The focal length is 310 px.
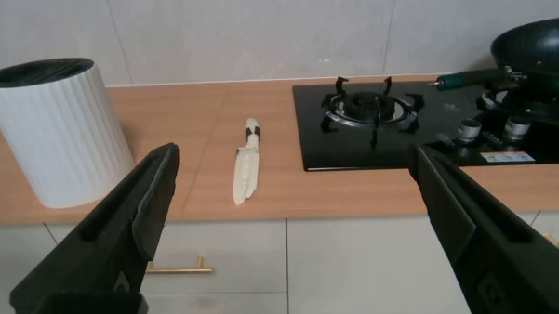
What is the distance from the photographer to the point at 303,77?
3.111 feet

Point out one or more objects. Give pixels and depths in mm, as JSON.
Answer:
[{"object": "holder", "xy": [59, 122], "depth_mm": 403}, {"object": "knife", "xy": [246, 163], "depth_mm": 506}]

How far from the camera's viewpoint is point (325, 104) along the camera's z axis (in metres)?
0.693

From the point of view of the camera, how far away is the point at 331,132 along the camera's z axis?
1.973 ft

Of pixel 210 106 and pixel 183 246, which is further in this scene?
pixel 210 106

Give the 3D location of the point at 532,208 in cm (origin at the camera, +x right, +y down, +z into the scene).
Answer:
(38.4, 7.9, 46.4)

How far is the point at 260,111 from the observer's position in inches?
27.19

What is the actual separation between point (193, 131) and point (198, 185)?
18.0 cm

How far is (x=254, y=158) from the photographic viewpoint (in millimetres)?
525

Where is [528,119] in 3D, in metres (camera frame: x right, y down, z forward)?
(0.490, -0.074, 0.601)

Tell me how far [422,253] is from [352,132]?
0.259m

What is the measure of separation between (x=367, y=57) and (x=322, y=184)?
0.588 m

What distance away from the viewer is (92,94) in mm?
439

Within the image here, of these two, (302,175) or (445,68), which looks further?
(445,68)

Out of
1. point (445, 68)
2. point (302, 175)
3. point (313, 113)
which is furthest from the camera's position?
point (445, 68)

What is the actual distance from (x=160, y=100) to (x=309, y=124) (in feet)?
1.296

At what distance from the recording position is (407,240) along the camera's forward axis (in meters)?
0.537

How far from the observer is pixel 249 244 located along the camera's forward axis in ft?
1.748
